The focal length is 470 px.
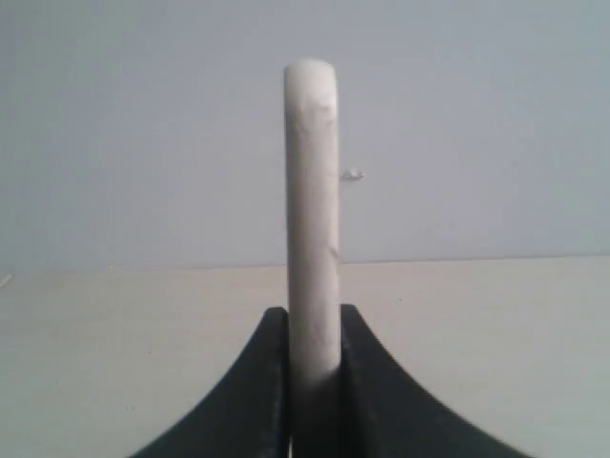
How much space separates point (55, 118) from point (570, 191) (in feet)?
1.967

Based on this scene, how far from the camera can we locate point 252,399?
7.8 cm

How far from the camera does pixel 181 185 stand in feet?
1.949

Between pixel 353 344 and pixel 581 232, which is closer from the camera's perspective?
pixel 353 344

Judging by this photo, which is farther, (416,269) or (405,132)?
(416,269)

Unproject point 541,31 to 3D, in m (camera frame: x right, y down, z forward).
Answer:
(0.219, -0.166, 0.437)

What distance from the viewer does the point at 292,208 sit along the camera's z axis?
0.288 ft

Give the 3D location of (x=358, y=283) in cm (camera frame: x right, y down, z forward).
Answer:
(6.7, 8.8, 57.1)

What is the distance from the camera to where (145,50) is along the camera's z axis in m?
0.507

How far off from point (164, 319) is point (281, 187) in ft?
0.695

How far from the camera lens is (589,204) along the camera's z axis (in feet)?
1.729

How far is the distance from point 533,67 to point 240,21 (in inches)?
11.40

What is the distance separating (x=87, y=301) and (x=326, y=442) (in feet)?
1.993

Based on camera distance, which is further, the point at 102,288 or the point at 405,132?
the point at 102,288

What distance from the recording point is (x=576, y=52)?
444mm

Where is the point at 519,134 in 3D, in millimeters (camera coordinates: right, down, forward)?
(226, -81, 495)

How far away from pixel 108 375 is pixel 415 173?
399mm

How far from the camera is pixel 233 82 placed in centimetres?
51.2

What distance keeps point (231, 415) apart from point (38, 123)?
60.7 centimetres

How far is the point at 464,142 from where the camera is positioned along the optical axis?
0.509 m

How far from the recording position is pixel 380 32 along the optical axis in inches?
18.21

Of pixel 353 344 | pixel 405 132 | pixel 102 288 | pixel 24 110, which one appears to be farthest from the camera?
pixel 102 288

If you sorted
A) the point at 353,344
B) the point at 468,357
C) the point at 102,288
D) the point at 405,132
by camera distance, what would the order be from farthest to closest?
the point at 102,288 > the point at 405,132 > the point at 468,357 > the point at 353,344
